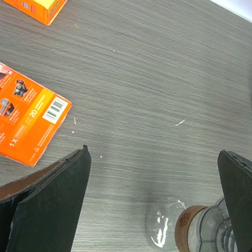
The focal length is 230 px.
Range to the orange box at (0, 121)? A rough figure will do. 11 inches
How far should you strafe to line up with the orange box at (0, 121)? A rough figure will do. 8 inches to the left
